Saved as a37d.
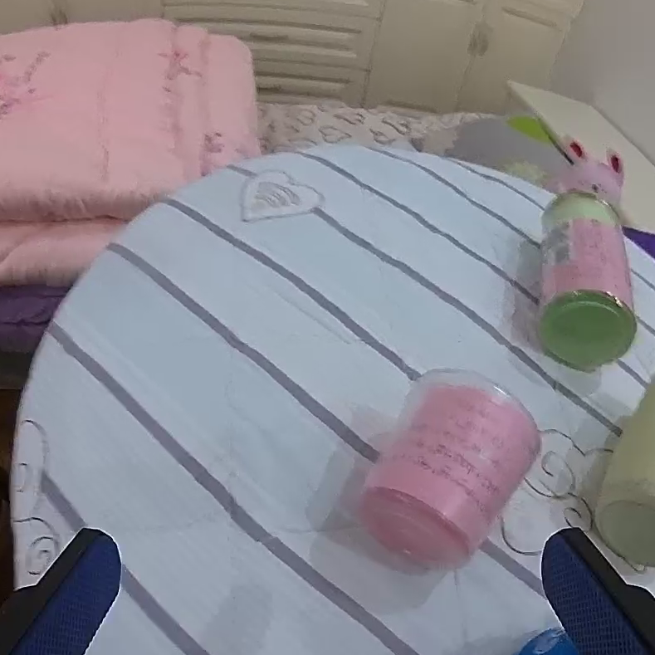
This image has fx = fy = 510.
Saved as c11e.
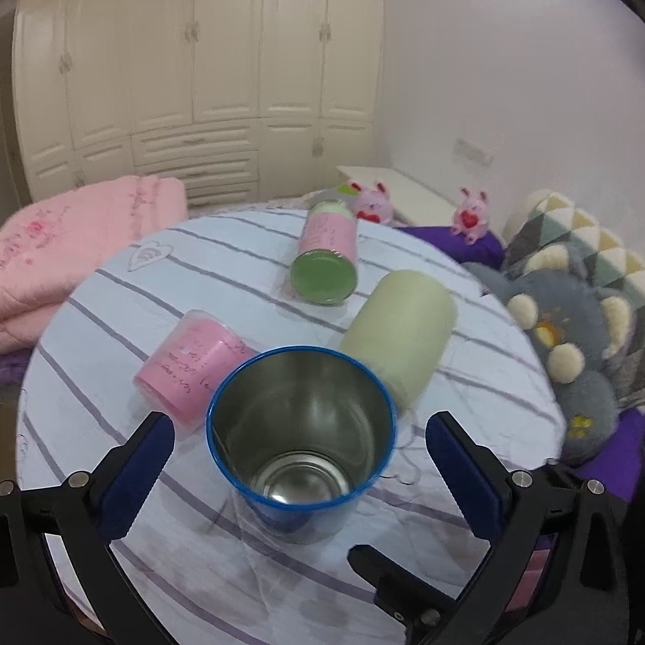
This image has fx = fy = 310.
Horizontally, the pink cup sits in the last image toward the left.
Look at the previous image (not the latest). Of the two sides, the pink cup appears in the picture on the right.
